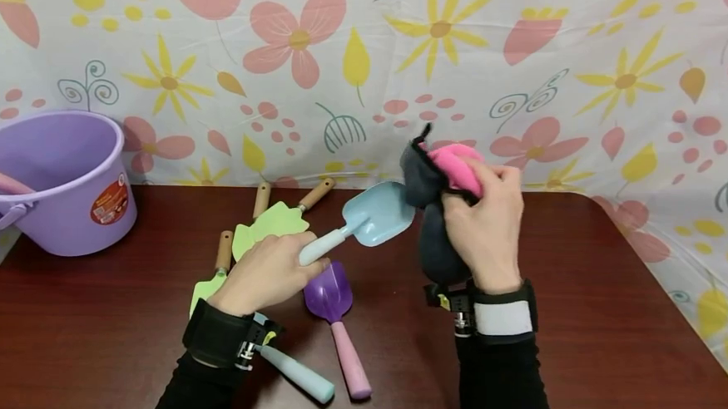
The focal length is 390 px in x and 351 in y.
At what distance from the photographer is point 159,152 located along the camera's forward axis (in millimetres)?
622

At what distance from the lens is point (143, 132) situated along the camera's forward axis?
0.581m

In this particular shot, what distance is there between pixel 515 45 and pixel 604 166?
34.2 centimetres

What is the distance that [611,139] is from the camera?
0.691 meters

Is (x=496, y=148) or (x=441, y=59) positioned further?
(x=496, y=148)

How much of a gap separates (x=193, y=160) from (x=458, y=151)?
436mm

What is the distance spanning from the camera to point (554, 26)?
19.17 inches

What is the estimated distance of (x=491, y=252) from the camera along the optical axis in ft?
1.296

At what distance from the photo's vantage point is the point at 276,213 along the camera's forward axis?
2.164 ft

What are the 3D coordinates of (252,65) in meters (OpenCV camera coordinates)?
(-0.149, -0.206, 0.505)

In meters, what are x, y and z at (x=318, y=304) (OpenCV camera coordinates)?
(-0.066, 0.155, 0.551)

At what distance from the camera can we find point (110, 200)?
0.518 metres

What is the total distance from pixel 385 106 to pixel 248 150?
23.4 centimetres

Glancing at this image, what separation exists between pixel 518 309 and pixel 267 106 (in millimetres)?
424

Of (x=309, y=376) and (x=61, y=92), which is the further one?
(x=61, y=92)

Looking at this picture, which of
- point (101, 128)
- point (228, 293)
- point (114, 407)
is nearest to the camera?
point (228, 293)

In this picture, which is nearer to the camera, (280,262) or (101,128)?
(280,262)

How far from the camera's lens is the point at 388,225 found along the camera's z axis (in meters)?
0.479

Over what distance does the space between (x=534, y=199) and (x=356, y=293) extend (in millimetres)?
423

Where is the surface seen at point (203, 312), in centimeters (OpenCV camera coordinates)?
(-15.4, 11.6, 36.3)

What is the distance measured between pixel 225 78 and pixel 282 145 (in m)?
0.157

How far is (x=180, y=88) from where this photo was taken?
0.515m

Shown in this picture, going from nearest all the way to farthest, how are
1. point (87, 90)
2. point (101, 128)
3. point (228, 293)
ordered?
point (228, 293), point (87, 90), point (101, 128)
